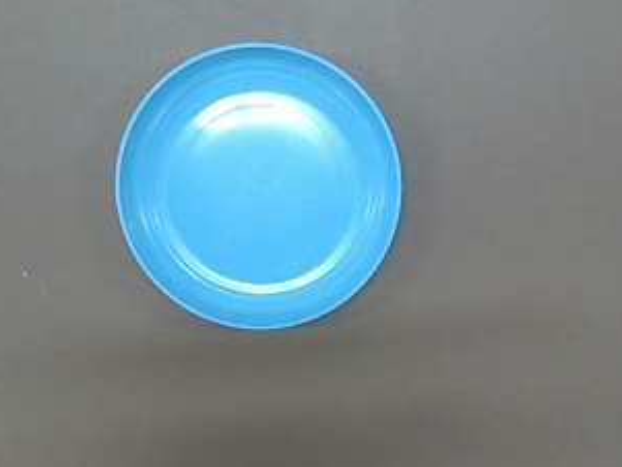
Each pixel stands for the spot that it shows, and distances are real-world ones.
What is the Euclidean distance between pixel (304, 387) and pixel (224, 412)?
Answer: roughly 2.5 inches
What is the Euclidean distance between pixel (178, 9) and pixel (298, 432)?
Answer: roughly 12.6 inches
What is the Euclidean distance between pixel (215, 230) and pixel (290, 315)?
Answer: roughly 3.2 inches
does the camera sit more than 10 inches from pixel (215, 230)
Reply YES or NO.
Answer: YES
distance from camera to pixel (224, 412)?
Answer: roughly 23.6 inches
Quick one: depth of pixel (304, 387)?
Answer: roughly 23.5 inches
In this image, is pixel (298, 432) over 10 inches away from the camera? Reply YES or NO.
Answer: YES
